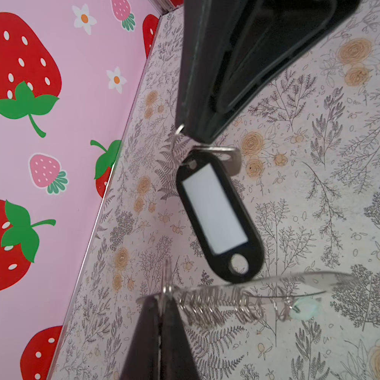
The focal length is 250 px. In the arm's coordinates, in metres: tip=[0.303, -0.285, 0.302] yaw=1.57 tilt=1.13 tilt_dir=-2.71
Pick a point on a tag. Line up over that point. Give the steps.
Tag: at (220, 215)
Going straight down, the gripper lands at: (330, 310)
Offset right in the picture ≈ 0.028 m, ignoring height (the point only appears left of the landing spot because of the viewpoint)
Offset up in the picture ≈ 0.028 m
Picture right, in the arm's axes = (cos(yaw), sin(yaw)) = (cos(1.57), sin(1.57)) = (0.001, 1.000)
Picture up, in the arm's axes = (-sin(yaw), cos(yaw)) = (-1.000, 0.001)
Move = offset right × picture right + offset up × picture up = 0.028 × (0.001, 1.000) + 0.028 × (-1.000, 0.001) = (-0.028, 0.028) m
New position = tip + move = (0.303, -0.285) + (-0.028, 0.028) = (0.275, -0.257) m
Length of the move = √((-0.028)² + 0.028²) = 0.040 m
Lined up before the move (within 0.02 m)? 0.040 ≥ 0.02, so no
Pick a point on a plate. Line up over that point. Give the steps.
Plate: at (262, 287)
Going straight down, the gripper lands at: (330, 310)
Offset right in the picture ≈ -0.071 m
Offset up in the picture ≈ 0.025 m
Picture right, in the arm's axes = (cos(yaw), sin(yaw)) = (cos(1.57), sin(1.57)) = (0.001, 1.000)
Picture up, in the arm's axes = (-sin(yaw), cos(yaw)) = (-1.000, 0.001)
Move = offset right × picture right + offset up × picture up = -0.071 × (0.001, 1.000) + 0.025 × (-1.000, 0.001) = (-0.025, -0.071) m
New position = tip + move = (0.303, -0.285) + (-0.025, -0.071) = (0.278, -0.356) m
Length of the move = √((-0.025)² + (-0.071)²) = 0.075 m
Lined up before the move (within 0.02 m)? 0.075 ≥ 0.02, so no
